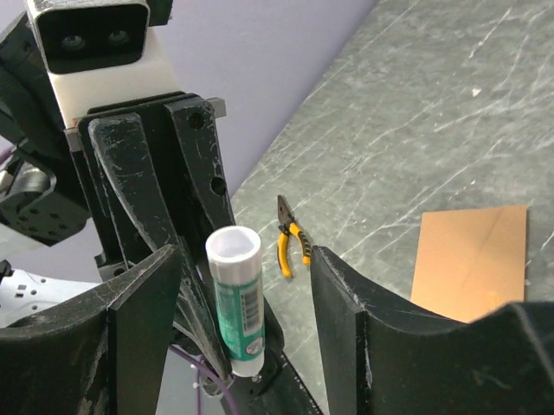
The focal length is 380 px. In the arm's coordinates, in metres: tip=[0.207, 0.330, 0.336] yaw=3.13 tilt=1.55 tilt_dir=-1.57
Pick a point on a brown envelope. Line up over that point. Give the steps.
Brown envelope: pixel (469, 263)
Where the gripper would land: (246, 252)
Gap right in the image ≈ 0.012 m
Gap up in the image ≈ 0.124 m (measured in the arm's xy plane; from this camera angle, the point appears below the landing spot)
Image right, in the arm's axes = (cos(yaw), sin(yaw)) = (cos(3.13), sin(3.13)) = (-1.000, 0.012)
Image up, in the arm's axes = (-sin(yaw), cos(yaw)) = (-0.012, -1.000)
Move = gap right · image right + gap up · image up = 0.012 · (-1.000, 0.012) + 0.124 · (-0.012, -1.000) = (-0.013, -0.124) m
Target = tip + move = (0.207, 0.330) + (-0.013, -0.124) = (0.194, 0.206) m
Distance to move = √((-0.013)² + (-0.124)²) = 0.125 m
Lined up already (within 0.02 m)? 0.125 ≥ 0.02, so no
